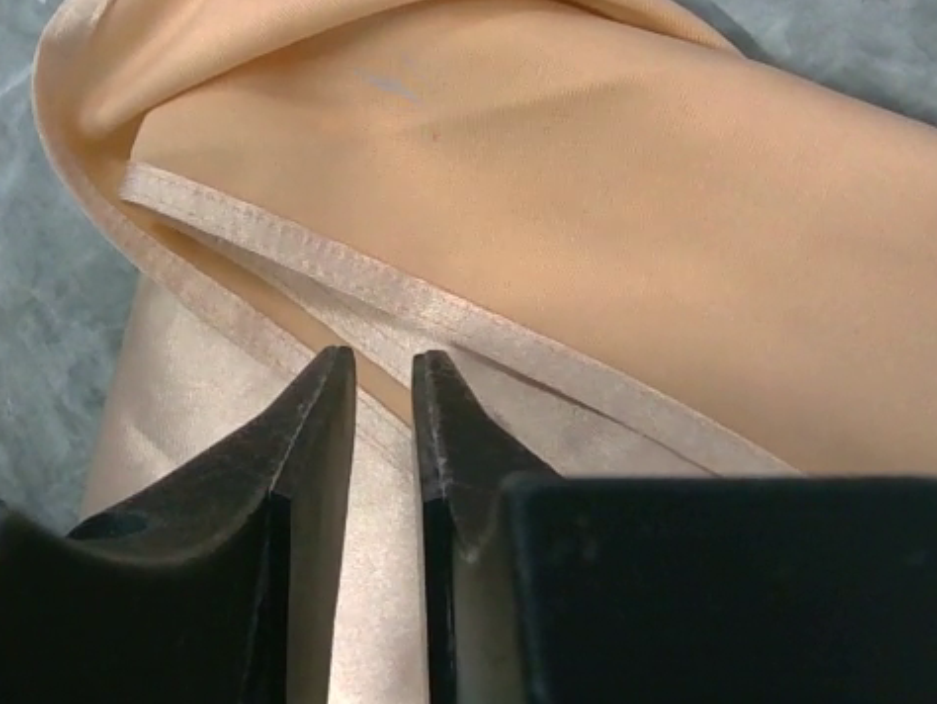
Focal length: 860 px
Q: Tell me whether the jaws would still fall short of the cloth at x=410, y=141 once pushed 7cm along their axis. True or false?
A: False.
